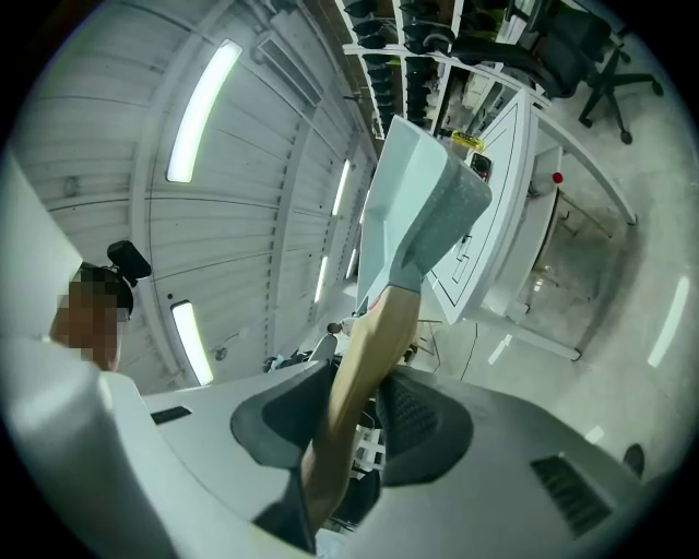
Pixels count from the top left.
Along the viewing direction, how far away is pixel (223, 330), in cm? 226.2cm
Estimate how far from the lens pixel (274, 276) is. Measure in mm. 3001mm
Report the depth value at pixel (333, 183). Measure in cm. 412.2cm
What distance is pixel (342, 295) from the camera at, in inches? 238.2in
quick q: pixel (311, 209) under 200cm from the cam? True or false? False
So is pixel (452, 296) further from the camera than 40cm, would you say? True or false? True
